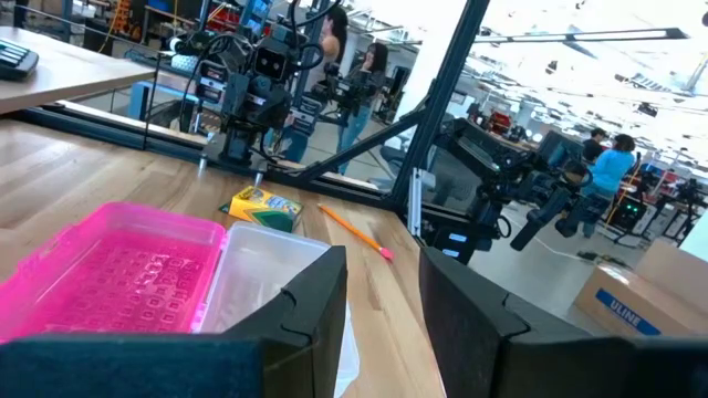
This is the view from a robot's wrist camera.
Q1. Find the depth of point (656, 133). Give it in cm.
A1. Roughly 363.4 cm from the viewpoint.

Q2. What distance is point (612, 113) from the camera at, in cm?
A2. 370.5 cm from the camera.

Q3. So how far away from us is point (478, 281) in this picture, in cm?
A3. Point (478, 281) sits about 8.1 cm away.

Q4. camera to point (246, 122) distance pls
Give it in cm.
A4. Looks like 66.7 cm.

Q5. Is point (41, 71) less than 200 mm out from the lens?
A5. no

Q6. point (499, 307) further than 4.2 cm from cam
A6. yes

